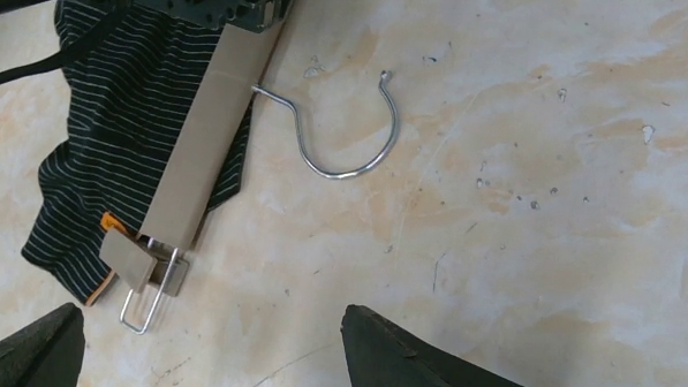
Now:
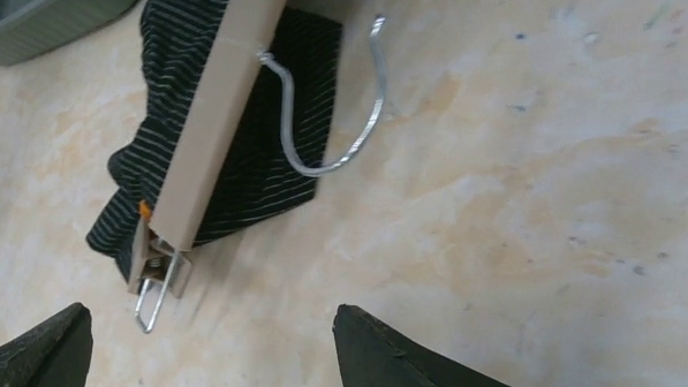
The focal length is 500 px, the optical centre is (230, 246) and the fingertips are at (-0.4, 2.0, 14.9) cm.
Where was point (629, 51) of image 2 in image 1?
[527, 1]
